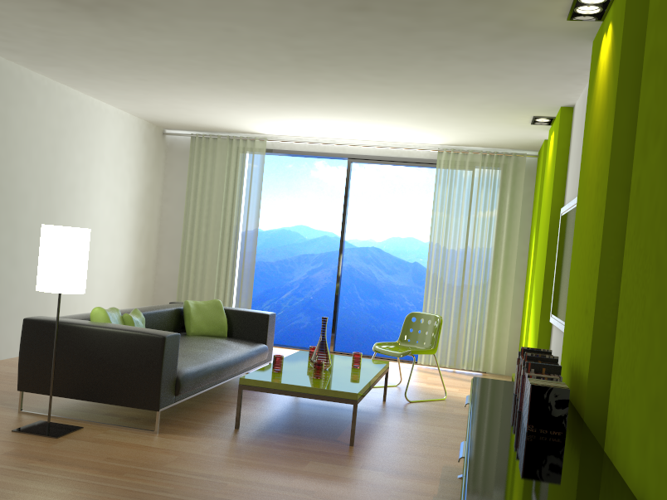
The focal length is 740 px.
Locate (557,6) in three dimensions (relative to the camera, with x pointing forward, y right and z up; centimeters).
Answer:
(392, 118, 128)

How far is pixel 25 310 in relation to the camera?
6859 millimetres

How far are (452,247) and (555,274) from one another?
2.73 metres

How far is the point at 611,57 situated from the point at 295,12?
5.95 feet

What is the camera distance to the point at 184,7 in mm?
4491

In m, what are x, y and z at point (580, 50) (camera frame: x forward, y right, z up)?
(4.64, 1.53, 1.24)

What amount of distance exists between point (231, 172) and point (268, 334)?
304cm

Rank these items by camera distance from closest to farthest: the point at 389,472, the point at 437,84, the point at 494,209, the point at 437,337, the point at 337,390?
the point at 389,472, the point at 337,390, the point at 437,84, the point at 437,337, the point at 494,209

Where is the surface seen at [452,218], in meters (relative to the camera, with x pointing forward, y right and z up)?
(8.71, 1.40, 0.37)

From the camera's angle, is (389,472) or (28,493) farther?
(389,472)

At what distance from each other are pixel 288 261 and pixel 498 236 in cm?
725

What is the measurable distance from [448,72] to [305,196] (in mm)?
9932

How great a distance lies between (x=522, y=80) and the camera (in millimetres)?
5475

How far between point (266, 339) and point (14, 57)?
129 inches

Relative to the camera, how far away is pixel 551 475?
2.37 m

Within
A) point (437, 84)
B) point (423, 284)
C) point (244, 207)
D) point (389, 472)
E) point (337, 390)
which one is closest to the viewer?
point (389, 472)

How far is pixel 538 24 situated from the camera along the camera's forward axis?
423 centimetres

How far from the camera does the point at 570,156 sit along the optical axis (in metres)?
6.07

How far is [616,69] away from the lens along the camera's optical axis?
3.43 metres

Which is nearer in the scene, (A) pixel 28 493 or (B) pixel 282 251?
(A) pixel 28 493

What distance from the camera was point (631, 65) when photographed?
3356 mm

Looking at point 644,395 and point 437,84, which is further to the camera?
point 437,84

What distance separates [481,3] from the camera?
157 inches
